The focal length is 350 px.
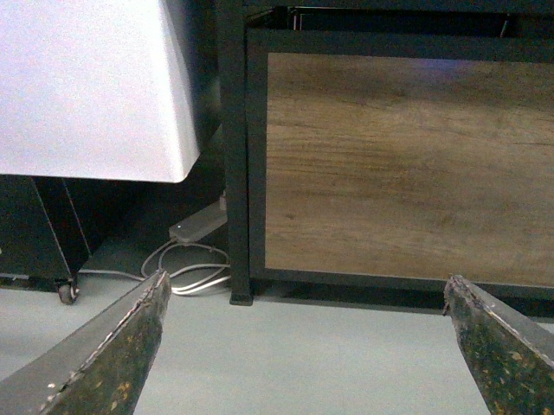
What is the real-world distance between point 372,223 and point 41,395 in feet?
1.888

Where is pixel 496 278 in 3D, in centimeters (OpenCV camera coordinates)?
(40.8, 12.6, 63.5)

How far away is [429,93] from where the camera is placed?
1.537 feet

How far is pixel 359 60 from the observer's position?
45.5 cm

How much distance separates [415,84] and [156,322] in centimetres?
47.7

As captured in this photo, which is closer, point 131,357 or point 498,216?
point 131,357

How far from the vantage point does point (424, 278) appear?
0.654 metres

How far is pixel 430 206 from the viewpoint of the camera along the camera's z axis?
565 millimetres

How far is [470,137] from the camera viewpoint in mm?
497

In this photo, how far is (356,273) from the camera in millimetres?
668

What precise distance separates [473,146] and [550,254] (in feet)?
0.896

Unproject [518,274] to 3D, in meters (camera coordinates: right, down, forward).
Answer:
(0.444, 0.116, 0.626)

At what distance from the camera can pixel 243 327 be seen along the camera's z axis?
27.88 inches

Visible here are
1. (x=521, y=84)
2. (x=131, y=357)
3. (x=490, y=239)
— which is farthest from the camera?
(x=490, y=239)

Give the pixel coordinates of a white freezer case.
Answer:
[86, 86]

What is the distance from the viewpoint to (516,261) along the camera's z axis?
61.1cm

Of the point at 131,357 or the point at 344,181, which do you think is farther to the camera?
the point at 344,181

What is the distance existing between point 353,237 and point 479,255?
0.743ft
